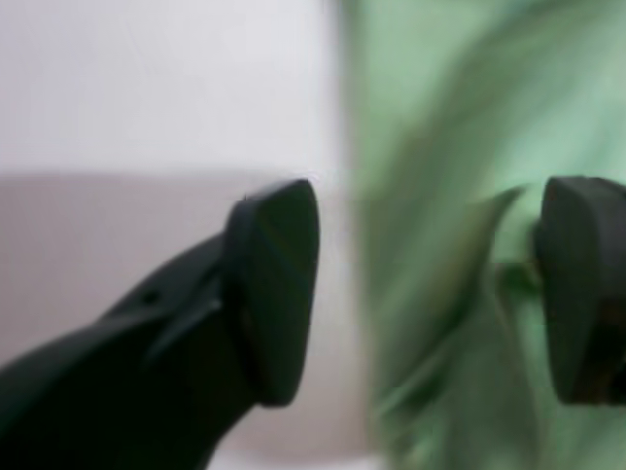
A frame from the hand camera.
point (x=59, y=210) distance from viewpoint: 0.17 m
sensor-to-point (x=55, y=237) distance: 0.17 m
closer to camera (point (x=410, y=193) vs point (x=82, y=277)): point (x=410, y=193)
true distance point (x=121, y=141) to point (x=59, y=210): 0.03 m
Distance (point (x=385, y=235), point (x=181, y=126)): 0.07 m
